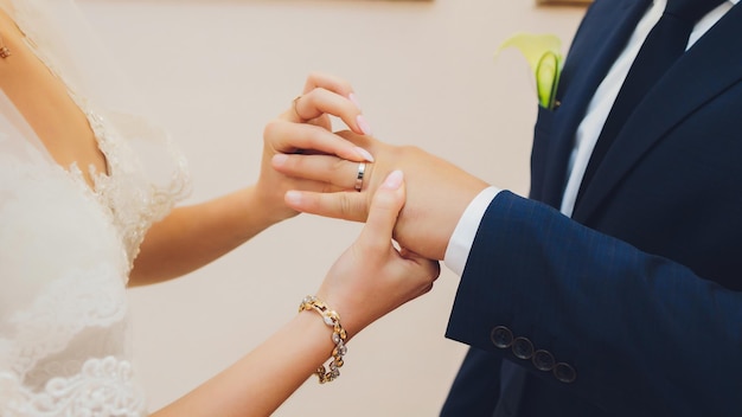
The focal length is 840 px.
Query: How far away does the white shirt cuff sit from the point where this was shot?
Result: Somewhere near 65.1 cm.
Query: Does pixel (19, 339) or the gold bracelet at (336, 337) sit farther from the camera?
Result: The gold bracelet at (336, 337) lies farther out.
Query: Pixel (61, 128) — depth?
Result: Pixel (61, 128) sits about 73.6 cm away.
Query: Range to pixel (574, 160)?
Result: 74.8 cm, roughly.
